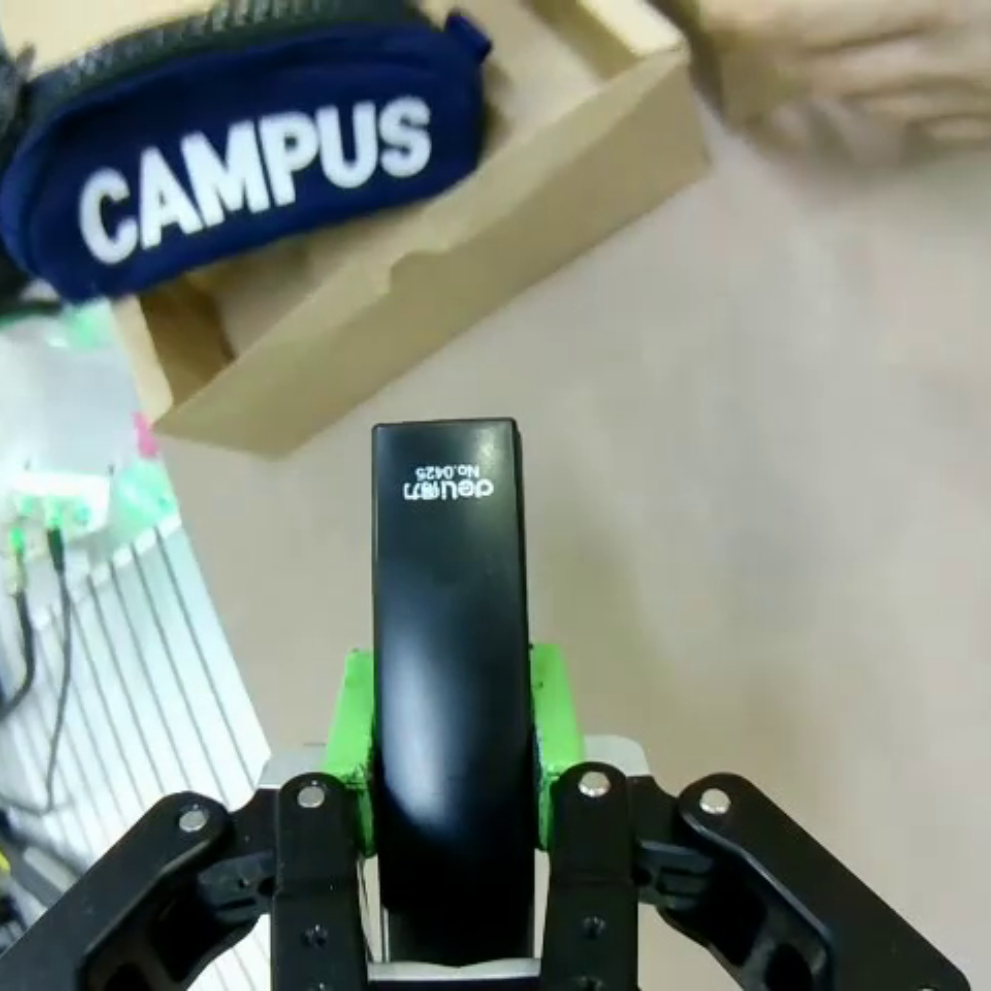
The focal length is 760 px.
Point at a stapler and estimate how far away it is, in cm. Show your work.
Position in the image: (449, 661)
Edge pixels: (375, 690), (530, 689)
Apparent size = √((530 - 375)² + (690 - 689)²) = 155 px
Actual size ≈ 2.6 cm
Depth = focal length × actual size / apparent size = 760 × 2.6 / 155 = 12.7 cm
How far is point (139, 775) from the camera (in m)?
0.565
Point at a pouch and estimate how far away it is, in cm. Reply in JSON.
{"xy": [236, 153], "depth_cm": 27.7}
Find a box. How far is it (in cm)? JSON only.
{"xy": [370, 288], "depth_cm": 25.7}
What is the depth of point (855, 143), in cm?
25.2
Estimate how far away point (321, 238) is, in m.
0.359
